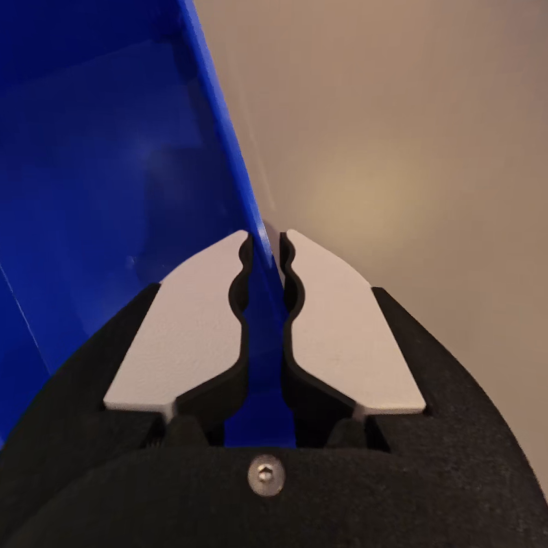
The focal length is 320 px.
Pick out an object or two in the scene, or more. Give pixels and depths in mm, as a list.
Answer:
- blue bin (56, 161): 202 mm

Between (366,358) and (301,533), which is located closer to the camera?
(301,533)

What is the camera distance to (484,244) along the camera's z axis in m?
0.220

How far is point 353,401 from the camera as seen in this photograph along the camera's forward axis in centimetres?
6.7

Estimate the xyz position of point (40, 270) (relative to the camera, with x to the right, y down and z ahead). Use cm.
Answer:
(-16.4, -0.5, 22.1)

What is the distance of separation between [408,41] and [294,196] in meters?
0.118

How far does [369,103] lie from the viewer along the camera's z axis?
7.82 inches

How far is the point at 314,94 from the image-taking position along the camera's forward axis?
0.198 m

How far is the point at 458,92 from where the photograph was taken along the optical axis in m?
0.196

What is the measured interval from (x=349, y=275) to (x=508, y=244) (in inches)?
7.23

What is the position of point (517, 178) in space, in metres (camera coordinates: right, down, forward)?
(0.163, -0.065, 0.209)

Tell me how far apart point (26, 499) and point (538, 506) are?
0.263 ft

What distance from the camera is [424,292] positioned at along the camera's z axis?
230mm

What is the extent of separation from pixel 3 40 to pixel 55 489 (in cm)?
21.4

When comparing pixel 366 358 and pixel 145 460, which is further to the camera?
pixel 366 358

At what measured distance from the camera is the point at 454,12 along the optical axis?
184 mm

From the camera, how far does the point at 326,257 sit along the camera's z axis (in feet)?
0.357
